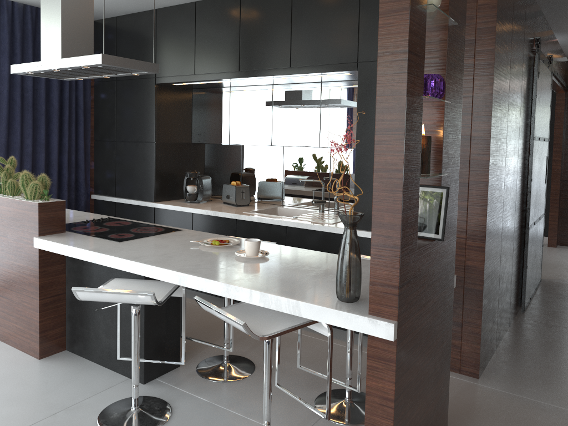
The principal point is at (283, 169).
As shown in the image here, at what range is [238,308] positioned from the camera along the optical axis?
215cm

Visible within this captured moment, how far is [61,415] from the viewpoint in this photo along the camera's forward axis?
240 cm

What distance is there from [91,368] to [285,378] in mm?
1145

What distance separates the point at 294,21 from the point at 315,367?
7.92 feet

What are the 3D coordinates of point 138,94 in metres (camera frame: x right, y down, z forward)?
(-1.39, -0.72, 4.68)

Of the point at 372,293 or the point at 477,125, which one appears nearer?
the point at 372,293

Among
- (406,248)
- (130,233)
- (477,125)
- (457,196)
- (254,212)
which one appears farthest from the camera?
(254,212)

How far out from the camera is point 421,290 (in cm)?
189

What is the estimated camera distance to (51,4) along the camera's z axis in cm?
335

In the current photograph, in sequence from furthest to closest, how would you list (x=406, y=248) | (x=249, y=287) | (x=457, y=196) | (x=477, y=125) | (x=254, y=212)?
(x=254, y=212)
(x=477, y=125)
(x=457, y=196)
(x=249, y=287)
(x=406, y=248)

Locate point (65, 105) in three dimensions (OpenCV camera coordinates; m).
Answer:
(-2.16, -0.63, 4.85)

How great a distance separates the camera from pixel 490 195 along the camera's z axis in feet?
9.39

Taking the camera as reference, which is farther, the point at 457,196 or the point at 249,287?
the point at 457,196

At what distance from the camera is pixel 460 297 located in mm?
2922

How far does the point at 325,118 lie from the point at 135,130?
188 centimetres

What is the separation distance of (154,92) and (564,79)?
523 centimetres

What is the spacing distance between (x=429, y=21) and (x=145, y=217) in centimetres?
348

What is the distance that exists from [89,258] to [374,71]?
6.98 feet

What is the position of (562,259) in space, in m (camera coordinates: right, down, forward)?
(3.41, 1.10, 6.00)

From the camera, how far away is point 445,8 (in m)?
2.00

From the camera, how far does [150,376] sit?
2758 mm

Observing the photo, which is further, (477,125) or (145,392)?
(477,125)

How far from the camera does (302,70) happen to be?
3.65 meters
